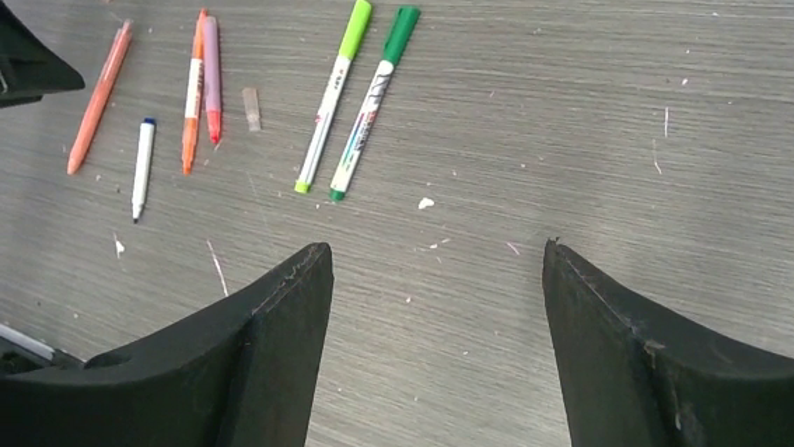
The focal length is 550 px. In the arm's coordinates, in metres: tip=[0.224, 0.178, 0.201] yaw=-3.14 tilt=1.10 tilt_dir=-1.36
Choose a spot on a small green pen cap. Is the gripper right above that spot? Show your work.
Small green pen cap: pixel (406, 17)
Where the gripper would land: (556, 272)
Offset right in the picture ≈ -0.091 m
Offset up in the picture ≈ 0.170 m
Picture right, in the arm's axes = (cos(yaw), sin(yaw)) = (cos(-3.14), sin(-3.14)) = (-1.000, -0.002)
Picture up, in the arm's axes = (-sin(yaw), cos(yaw)) = (0.002, -1.000)
Move = offset right * picture right + offset up * picture up = -0.091 * (-1.000, -0.002) + 0.170 * (0.002, -1.000) = (0.091, -0.170) m
Goal = tip + move = (0.224, 0.178) + (0.091, -0.170) = (0.315, 0.008) m
Length of the move = sqrt(0.091^2 + (-0.170)^2) = 0.193 m
Lined up (within 0.02 m)? 0.193 >= 0.02, so no
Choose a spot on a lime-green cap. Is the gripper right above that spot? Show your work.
Lime-green cap: pixel (359, 18)
Where the gripper would land: (556, 272)
Offset right in the picture ≈ -0.127 m
Offset up in the picture ≈ 0.174 m
Picture right, in the arm's axes = (cos(yaw), sin(yaw)) = (cos(-3.14), sin(-3.14)) = (-1.000, -0.002)
Picture up, in the arm's axes = (-sin(yaw), cos(yaw)) = (0.002, -1.000)
Move = offset right * picture right + offset up * picture up = -0.127 * (-1.000, -0.002) + 0.174 * (0.002, -1.000) = (0.127, -0.174) m
Goal = tip + move = (0.224, 0.178) + (0.127, -0.174) = (0.351, 0.004) m
Length of the move = sqrt(0.127^2 + (-0.174)^2) = 0.215 m
Lined up (within 0.02 m)? 0.215 >= 0.02, so no
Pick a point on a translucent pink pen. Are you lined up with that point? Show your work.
Translucent pink pen: pixel (210, 31)
Where the gripper would land: (556, 272)
Offset right in the picture ≈ -0.266 m
Offset up in the picture ≈ 0.192 m
Picture right, in the arm's axes = (cos(yaw), sin(yaw)) = (cos(-3.14), sin(-3.14)) = (-1.000, -0.002)
Picture up, in the arm's axes = (-sin(yaw), cos(yaw)) = (0.002, -1.000)
Move = offset right * picture right + offset up * picture up = -0.266 * (-1.000, -0.002) + 0.192 * (0.002, -1.000) = (0.266, -0.191) m
Goal = tip + move = (0.224, 0.178) + (0.266, -0.191) = (0.490, -0.013) m
Length of the move = sqrt(0.266^2 + (-0.191)^2) = 0.327 m
Lined up (within 0.02 m)? 0.327 >= 0.02, so no
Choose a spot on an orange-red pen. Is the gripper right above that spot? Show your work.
Orange-red pen: pixel (193, 87)
Where the gripper would land: (556, 272)
Offset right in the picture ≈ -0.279 m
Offset up in the picture ≈ 0.147 m
Picture right, in the arm's axes = (cos(yaw), sin(yaw)) = (cos(-3.14), sin(-3.14)) = (-1.000, -0.002)
Picture up, in the arm's axes = (-sin(yaw), cos(yaw)) = (0.002, -1.000)
Move = offset right * picture right + offset up * picture up = -0.279 * (-1.000, -0.002) + 0.147 * (0.002, -1.000) = (0.279, -0.146) m
Goal = tip + move = (0.224, 0.178) + (0.279, -0.146) = (0.503, 0.032) m
Length of the move = sqrt(0.279^2 + (-0.146)^2) = 0.315 m
Lined up (within 0.02 m)? 0.315 >= 0.02, so no
